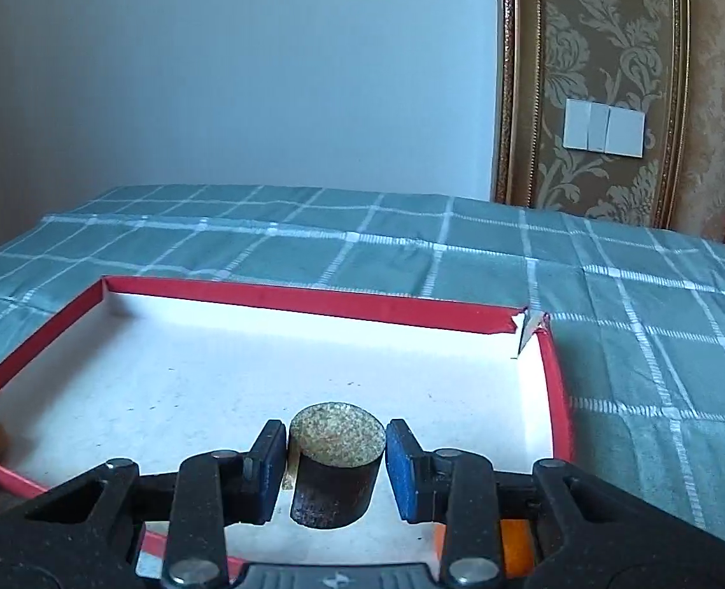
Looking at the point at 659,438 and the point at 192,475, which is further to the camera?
the point at 659,438

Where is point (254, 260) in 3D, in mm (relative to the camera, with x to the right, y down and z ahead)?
(-102, -33, 444)

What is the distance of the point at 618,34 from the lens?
668 mm

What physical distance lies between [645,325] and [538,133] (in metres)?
0.514

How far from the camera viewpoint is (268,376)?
0.926 feet

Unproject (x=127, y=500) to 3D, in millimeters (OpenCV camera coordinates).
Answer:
(-42, 36, 72)

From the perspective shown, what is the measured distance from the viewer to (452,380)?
28.0 centimetres

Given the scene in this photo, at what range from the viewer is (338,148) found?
32.78 inches

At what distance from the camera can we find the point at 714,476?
0.202 metres

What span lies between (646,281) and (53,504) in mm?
488

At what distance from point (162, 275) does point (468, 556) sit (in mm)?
416

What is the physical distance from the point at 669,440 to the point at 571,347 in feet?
0.341

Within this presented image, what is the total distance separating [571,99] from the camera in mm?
726

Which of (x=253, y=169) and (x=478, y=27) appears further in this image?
(x=253, y=169)

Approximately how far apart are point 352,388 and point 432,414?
50 millimetres

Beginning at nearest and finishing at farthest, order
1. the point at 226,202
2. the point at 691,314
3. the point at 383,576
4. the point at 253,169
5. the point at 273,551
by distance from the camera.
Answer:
the point at 383,576
the point at 273,551
the point at 691,314
the point at 226,202
the point at 253,169

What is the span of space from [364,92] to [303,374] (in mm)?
645

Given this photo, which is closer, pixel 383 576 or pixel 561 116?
pixel 383 576

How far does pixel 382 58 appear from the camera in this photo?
758 millimetres

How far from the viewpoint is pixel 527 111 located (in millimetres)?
733

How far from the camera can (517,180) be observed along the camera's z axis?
0.791 metres

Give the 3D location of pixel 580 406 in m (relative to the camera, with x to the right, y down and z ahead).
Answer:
(0.133, 0.066, 0.261)

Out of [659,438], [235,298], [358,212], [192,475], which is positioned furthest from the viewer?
[358,212]
